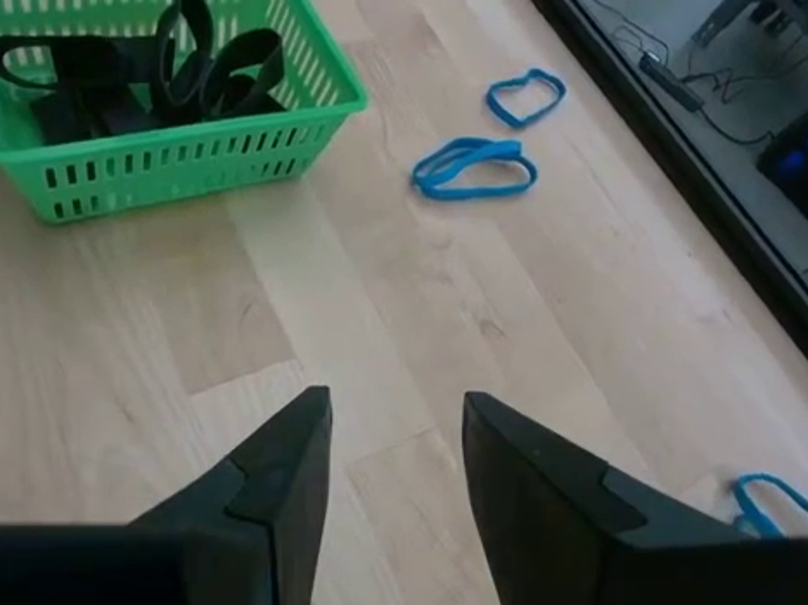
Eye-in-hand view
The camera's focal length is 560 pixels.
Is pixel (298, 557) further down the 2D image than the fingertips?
Yes.
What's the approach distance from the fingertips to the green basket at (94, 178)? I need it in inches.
I'd say 4.9 in.
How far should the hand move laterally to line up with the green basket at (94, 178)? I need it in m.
Roughly 0.109 m left for the green basket at (94, 178).
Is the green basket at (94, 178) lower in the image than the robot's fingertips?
No.
